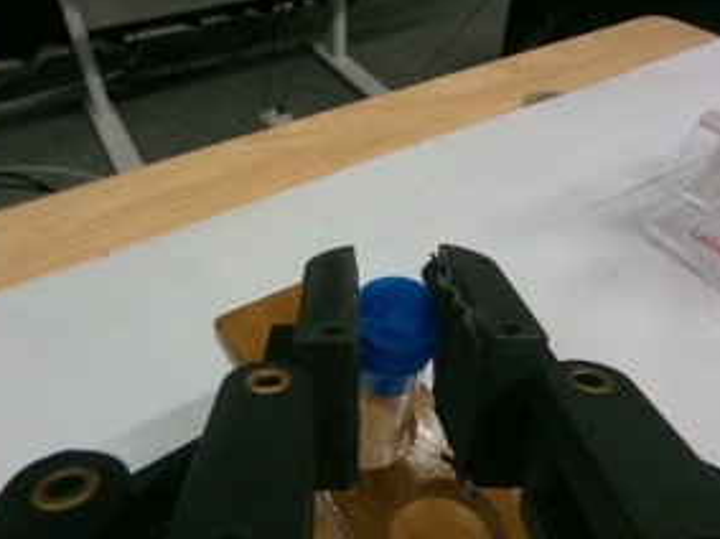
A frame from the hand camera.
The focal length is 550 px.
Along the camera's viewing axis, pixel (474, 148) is 0.361 metres out.
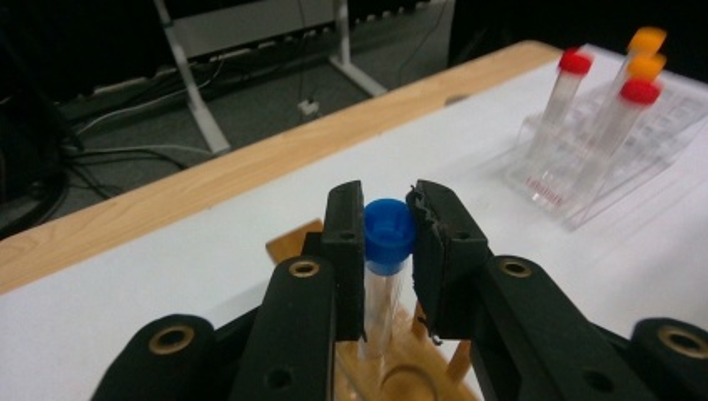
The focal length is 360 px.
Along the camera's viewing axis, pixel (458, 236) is 0.076 metres out.
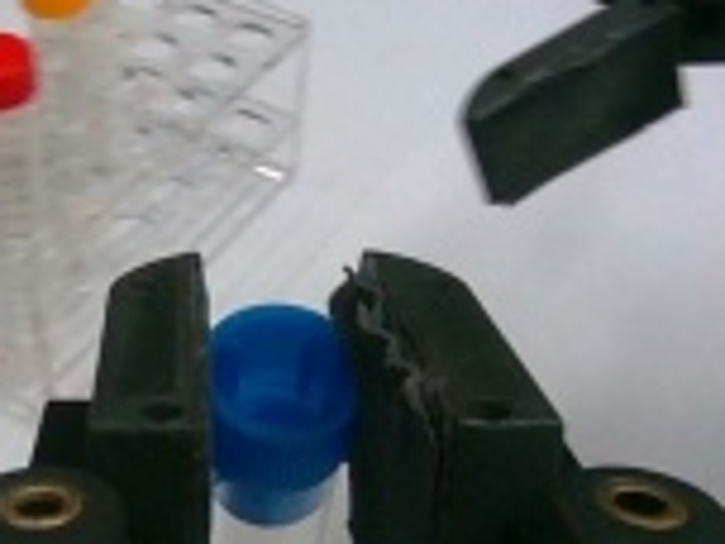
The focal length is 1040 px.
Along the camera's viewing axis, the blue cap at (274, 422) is 0.090 metres out.
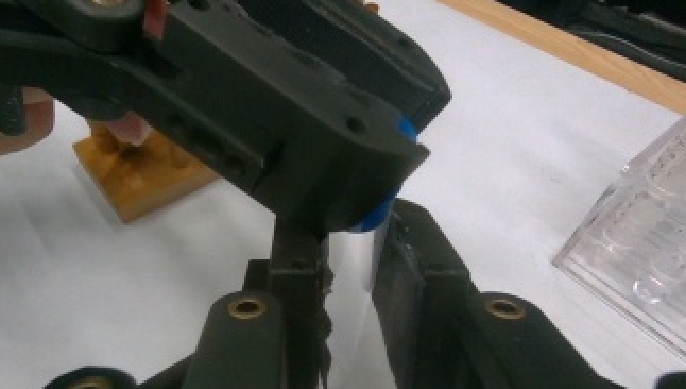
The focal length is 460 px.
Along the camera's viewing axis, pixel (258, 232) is 0.260 metres out.
